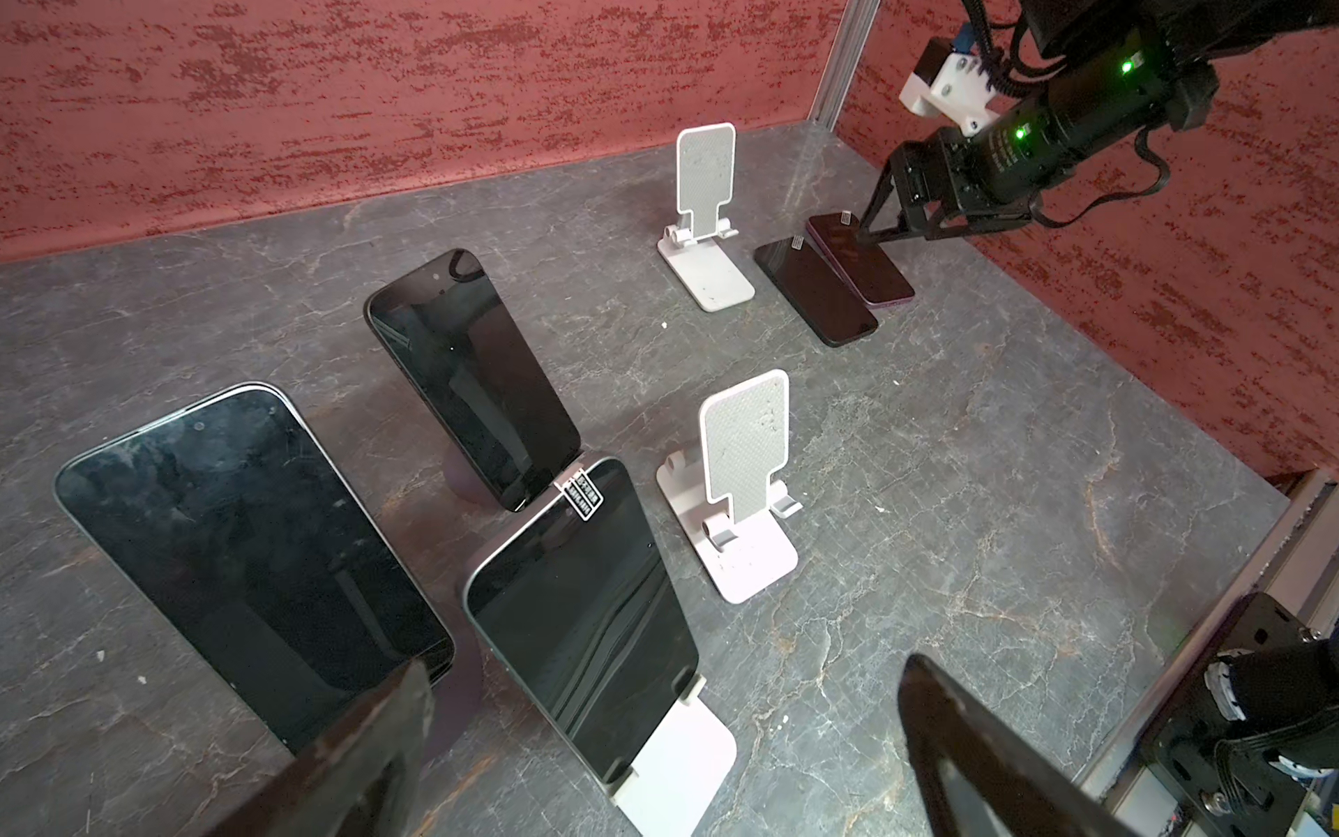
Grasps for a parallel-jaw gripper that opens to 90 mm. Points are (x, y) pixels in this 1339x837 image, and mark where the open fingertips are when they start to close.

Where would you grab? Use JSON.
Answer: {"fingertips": [[463, 667], [637, 479]]}

